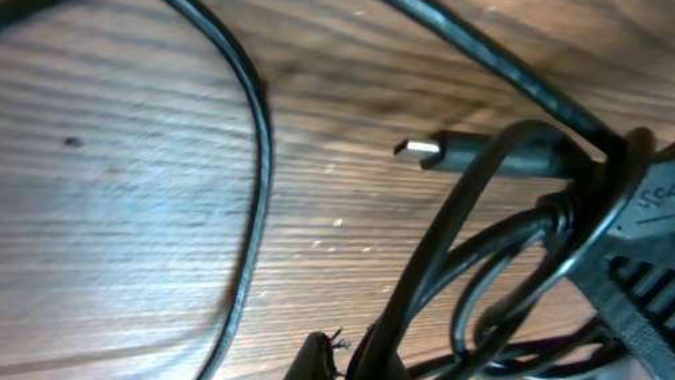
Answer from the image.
[INFO] the spot at pixel (x=131, y=225) distance to camera (cm): 12
[INFO] depth of the spot at pixel (x=627, y=174) (cm): 9
[INFO] est. distance the spot at pixel (x=12, y=200) to the spot at pixel (x=131, y=225) (cm): 3
[INFO] the spot at pixel (x=131, y=376) minus the spot at pixel (x=356, y=148) depth (cm): 4
[INFO] lens-to-spot at pixel (x=646, y=221) distance (cm): 9
[INFO] range to the spot at pixel (x=519, y=3) (cm): 11
[INFO] depth of the spot at pixel (x=12, y=200) (cm): 10
[INFO] the spot at pixel (x=131, y=376)–the spot at pixel (x=519, y=3) distance (cm): 18
